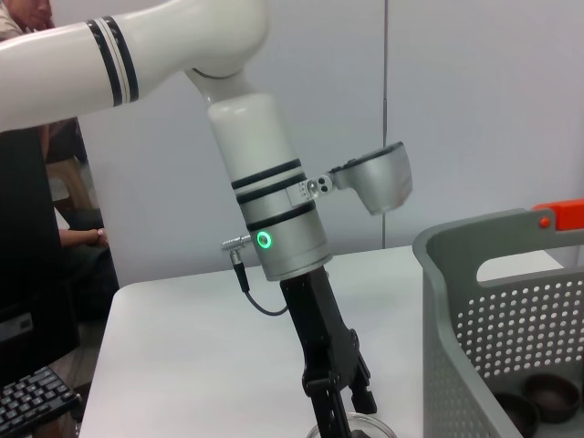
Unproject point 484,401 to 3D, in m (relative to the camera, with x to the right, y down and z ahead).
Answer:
(0.107, 0.102, 0.319)

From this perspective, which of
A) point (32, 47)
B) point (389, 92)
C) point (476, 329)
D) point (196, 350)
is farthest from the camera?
point (389, 92)

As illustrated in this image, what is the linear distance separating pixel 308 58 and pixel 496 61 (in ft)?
0.835

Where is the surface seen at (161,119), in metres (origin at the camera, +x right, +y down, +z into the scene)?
(-0.176, -0.133, 0.719)

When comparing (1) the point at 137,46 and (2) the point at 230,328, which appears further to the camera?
(2) the point at 230,328

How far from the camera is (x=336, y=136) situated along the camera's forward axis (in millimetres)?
759

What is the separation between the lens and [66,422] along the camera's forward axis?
84.6cm

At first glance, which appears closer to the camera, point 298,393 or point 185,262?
point 298,393

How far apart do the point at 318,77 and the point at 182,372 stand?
15.79 inches

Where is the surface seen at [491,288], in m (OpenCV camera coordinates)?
(0.164, 0.056, 0.472)

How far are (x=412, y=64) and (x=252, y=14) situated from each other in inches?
16.26

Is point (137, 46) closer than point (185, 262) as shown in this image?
Yes

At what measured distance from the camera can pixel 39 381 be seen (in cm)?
88.1

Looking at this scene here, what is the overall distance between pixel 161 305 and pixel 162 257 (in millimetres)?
108

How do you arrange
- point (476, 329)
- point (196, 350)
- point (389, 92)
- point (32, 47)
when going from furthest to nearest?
point (389, 92) → point (196, 350) → point (476, 329) → point (32, 47)

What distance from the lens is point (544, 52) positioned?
2.457 feet

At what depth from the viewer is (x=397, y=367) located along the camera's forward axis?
57.4 cm

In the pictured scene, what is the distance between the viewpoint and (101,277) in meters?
1.886

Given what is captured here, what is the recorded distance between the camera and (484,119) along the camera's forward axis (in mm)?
780

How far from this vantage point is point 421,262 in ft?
1.284

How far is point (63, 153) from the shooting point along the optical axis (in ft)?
7.682

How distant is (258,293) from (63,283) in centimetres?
27.4

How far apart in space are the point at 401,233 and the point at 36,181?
506mm
